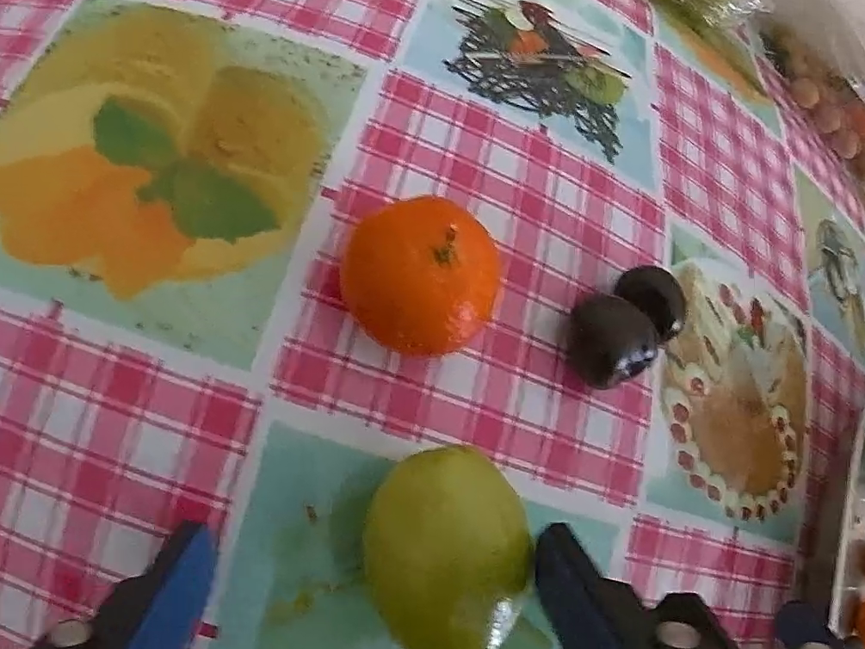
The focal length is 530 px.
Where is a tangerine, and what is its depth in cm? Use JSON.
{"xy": [421, 266], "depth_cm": 11.3}
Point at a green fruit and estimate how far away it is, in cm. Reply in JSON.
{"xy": [445, 538], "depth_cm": 10.2}
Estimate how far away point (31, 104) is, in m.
0.12
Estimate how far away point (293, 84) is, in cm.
14.9
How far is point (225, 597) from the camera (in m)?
0.12
